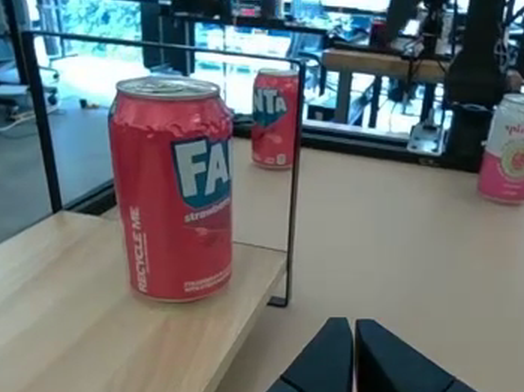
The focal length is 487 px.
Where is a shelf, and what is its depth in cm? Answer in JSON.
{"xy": [2, 342], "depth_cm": 25.0}
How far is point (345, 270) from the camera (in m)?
0.455
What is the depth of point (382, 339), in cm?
9.4
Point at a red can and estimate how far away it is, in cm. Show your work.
Position in the image: (172, 188)
Edges: (169, 77), (173, 301)
Span in the image = sqrt((173 - 169)**2 + (301 - 77)**2) = 224 px
Real span ~ 12.8 cm
Distance = focal length * real span / span in the image = 487 * 12.8 / 224 = 27.8 cm
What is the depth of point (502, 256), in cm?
50.2
